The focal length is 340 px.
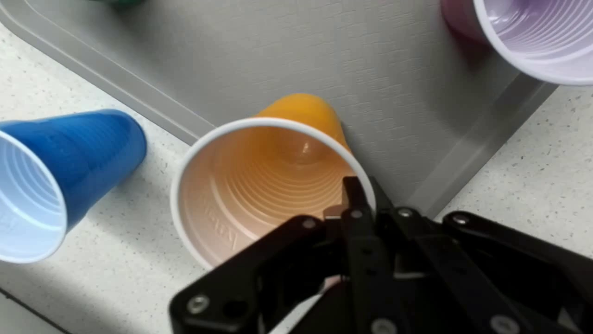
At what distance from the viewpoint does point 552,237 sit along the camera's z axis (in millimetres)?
282

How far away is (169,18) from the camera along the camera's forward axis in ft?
0.863

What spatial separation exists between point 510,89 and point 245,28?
20.0 cm

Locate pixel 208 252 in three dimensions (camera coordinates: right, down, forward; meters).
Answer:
(-0.045, 0.044, 0.168)

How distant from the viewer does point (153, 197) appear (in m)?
0.326

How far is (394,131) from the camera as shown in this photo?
0.268 m

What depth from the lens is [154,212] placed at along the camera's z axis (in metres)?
0.332

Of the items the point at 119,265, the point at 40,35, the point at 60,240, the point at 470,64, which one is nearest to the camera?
the point at 60,240

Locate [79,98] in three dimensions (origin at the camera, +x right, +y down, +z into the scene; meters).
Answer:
(-0.196, -0.058, 0.301)

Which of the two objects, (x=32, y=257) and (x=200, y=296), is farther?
(x=32, y=257)

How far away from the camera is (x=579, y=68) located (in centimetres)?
14.7

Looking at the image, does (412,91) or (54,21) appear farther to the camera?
(54,21)

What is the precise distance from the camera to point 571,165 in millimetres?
260

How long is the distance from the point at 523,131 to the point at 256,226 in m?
0.213

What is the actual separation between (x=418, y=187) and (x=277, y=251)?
20.7cm

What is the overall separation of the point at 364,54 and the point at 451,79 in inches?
2.60

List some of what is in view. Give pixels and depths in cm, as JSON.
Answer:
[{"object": "orange cup", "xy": [277, 181], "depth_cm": 23.6}, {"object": "blue cup", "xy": [88, 148], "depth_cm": 23.1}]

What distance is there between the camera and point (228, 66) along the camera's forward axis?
269 mm
